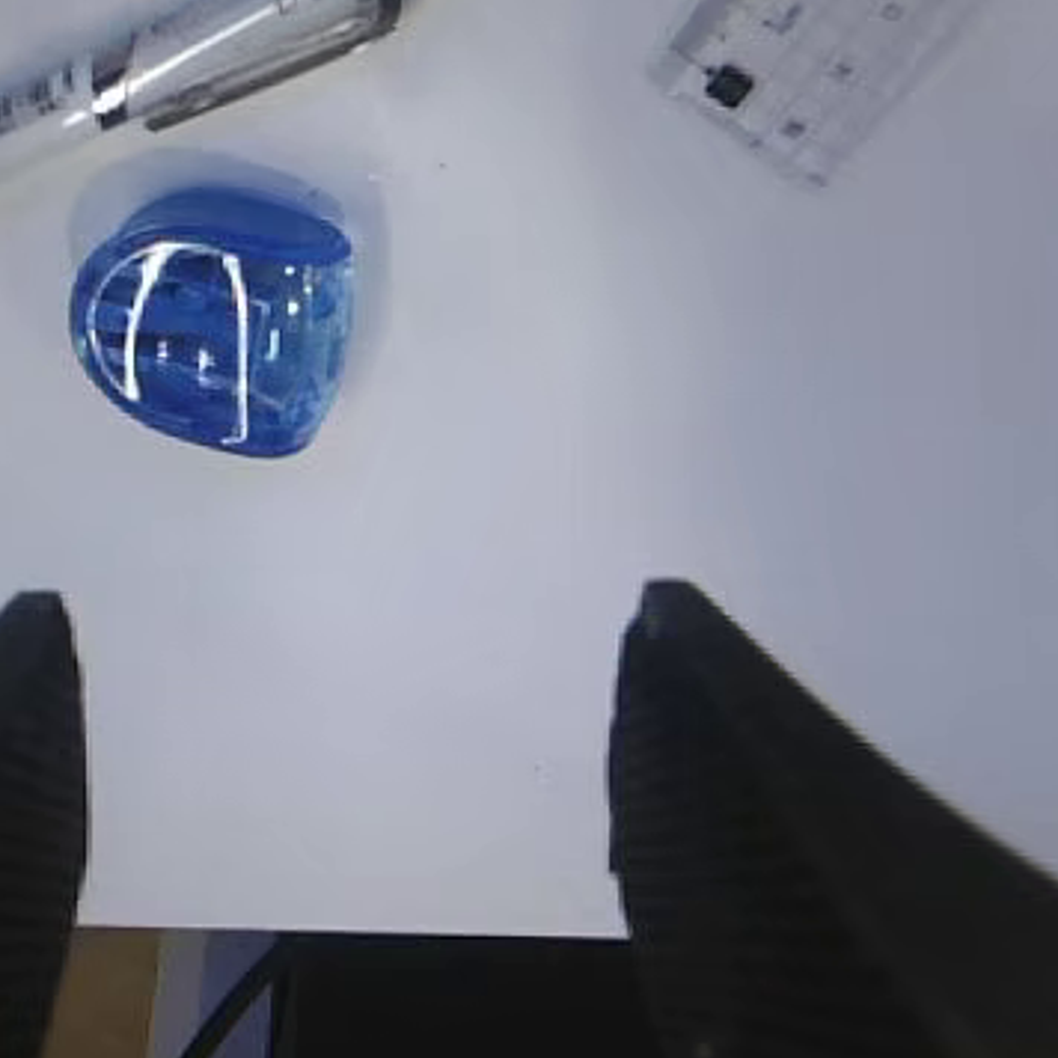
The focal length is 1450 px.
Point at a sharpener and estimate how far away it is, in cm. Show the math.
Position in the image: (218, 322)
Endpoints: (74, 277), (350, 340)
Size in the image = √((350 - 74)² + (340 - 277)²) = 283 px
Real size ≈ 4.2 cm
Depth = focal length · real size / size in the image = 1450 · 4.2 / 283 = 21.5 cm
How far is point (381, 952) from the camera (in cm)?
28.2
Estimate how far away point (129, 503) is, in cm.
25.0
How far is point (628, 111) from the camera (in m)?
0.206
